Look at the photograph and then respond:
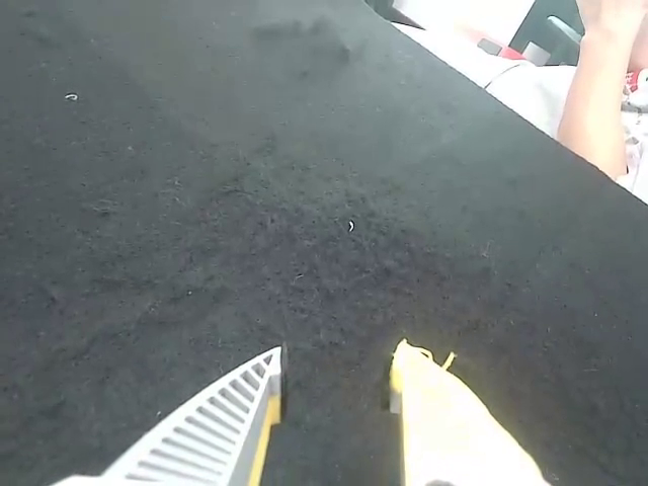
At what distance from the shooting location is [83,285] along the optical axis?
8.25 inches

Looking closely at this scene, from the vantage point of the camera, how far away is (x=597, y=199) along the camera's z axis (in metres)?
0.346

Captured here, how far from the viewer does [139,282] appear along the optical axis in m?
0.217

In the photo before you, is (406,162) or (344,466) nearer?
(344,466)

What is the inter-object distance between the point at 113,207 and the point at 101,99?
0.081 m

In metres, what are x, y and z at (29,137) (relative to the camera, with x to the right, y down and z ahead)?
(-0.152, -0.054, 0.249)

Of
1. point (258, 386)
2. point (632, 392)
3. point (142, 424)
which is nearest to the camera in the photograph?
point (258, 386)

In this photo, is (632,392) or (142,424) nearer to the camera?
(142,424)

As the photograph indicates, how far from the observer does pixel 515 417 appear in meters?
0.228

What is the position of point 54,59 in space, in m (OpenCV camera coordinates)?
(-0.163, -0.112, 0.290)

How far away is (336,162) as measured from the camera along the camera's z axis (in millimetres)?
298

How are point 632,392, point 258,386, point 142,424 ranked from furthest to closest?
point 632,392
point 142,424
point 258,386

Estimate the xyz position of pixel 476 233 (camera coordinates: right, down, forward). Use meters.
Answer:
(0.104, -0.003, 0.294)

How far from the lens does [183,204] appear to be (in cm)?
24.3

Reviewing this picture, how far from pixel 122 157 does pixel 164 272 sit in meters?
0.075

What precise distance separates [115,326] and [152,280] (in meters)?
0.027

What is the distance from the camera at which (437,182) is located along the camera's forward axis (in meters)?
0.312

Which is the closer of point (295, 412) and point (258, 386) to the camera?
point (258, 386)

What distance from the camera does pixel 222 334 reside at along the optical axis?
0.698ft

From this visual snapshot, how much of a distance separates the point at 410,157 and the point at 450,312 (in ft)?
0.386

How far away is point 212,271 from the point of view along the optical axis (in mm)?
230

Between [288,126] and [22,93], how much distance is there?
0.513ft

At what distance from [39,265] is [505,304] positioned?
0.243m
